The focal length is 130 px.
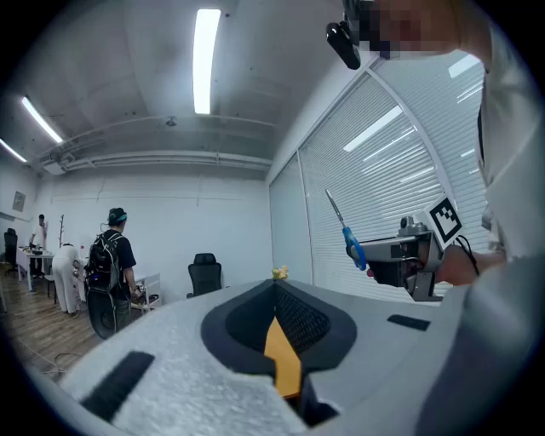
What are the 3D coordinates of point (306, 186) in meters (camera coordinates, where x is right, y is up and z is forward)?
(0.375, 0.342, 1.393)

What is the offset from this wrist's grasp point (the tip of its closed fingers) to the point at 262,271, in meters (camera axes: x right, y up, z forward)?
(-0.195, -0.964, 2.203)

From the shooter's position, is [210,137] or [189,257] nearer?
[189,257]

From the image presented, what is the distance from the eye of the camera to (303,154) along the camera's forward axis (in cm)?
144.7

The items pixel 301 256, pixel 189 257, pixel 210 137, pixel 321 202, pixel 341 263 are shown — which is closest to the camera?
pixel 341 263

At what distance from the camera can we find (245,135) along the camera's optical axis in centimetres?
226.2

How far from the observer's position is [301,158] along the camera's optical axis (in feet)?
4.817

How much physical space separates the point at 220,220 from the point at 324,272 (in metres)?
1.977

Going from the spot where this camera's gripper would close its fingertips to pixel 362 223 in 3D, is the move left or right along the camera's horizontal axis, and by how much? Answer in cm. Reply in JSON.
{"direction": "right", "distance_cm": 61.2}

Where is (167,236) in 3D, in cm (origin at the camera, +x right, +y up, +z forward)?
(-191.2, -34.5, 194.3)

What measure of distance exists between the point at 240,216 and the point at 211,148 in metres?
1.561

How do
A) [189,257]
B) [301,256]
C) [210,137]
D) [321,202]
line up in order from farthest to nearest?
[210,137], [189,257], [301,256], [321,202]

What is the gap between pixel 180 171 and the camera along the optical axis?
226.7 cm

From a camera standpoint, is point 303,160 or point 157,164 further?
point 157,164

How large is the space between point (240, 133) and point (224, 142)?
1.609ft

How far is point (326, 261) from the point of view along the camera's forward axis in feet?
3.486

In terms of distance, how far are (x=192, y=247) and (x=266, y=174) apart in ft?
6.925

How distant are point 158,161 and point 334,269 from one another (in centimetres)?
309.5

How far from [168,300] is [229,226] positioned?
5.961 feet

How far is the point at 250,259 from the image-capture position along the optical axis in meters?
2.311

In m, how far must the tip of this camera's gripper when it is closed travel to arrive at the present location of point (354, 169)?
1.026

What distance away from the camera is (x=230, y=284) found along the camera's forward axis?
2.103 m

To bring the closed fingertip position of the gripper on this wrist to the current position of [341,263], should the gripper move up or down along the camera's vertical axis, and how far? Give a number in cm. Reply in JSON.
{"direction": "down", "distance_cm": 31.3}

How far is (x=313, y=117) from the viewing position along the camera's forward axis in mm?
1207

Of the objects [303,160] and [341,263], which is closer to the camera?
[341,263]

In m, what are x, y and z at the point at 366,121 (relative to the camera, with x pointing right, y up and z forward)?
(0.677, 0.695, 0.674)

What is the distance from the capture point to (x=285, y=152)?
73.34 inches
